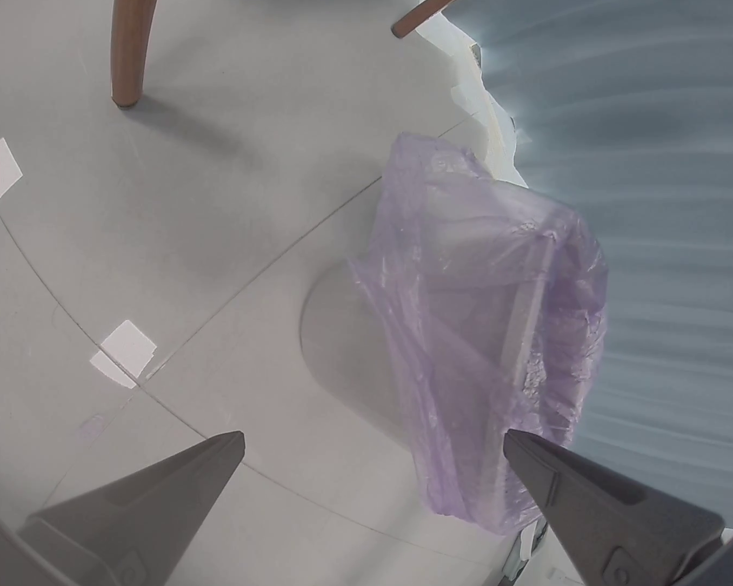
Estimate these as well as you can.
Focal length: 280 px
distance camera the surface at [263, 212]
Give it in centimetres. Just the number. 26.6
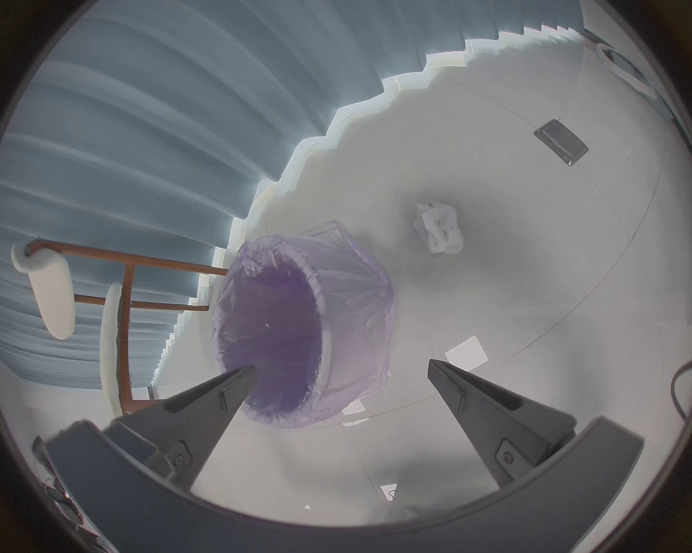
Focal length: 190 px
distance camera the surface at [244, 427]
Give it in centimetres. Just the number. 54.4
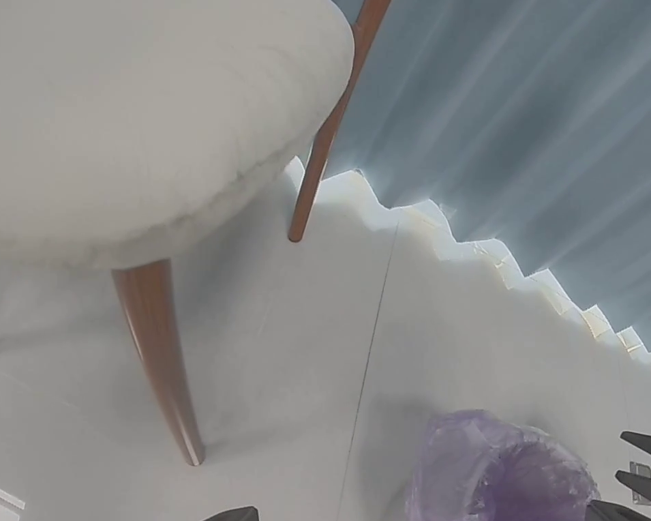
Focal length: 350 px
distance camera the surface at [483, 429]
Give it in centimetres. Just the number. 33.0
